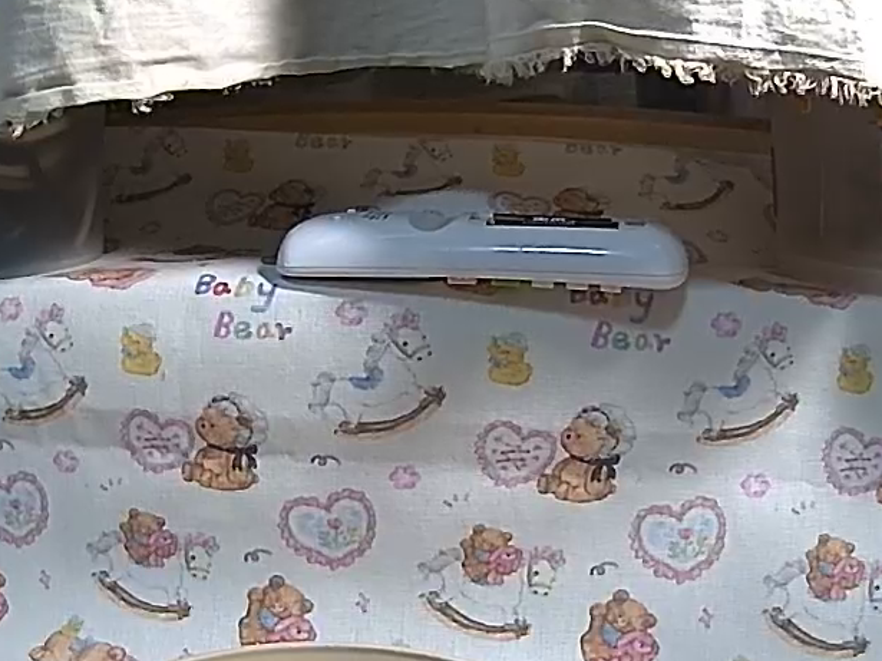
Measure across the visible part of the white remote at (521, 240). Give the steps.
True size: about 13.5 cm
Edge pixels: (287, 232), (684, 246)
Size in pixels = sqrt((684 - 287)^2 + (246 - 232)^2) = 397 px
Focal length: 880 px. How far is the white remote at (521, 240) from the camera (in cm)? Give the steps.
Depth = focal length * true size / size in pixels = 880 * 13.5 / 397 = 29.9 cm
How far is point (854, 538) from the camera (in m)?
0.300
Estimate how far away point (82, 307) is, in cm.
30.1
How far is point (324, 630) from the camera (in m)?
0.328
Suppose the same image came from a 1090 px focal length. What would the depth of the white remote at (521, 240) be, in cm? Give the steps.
Depth = focal length * true size / size in pixels = 1090 * 13.5 / 397 = 37.1 cm
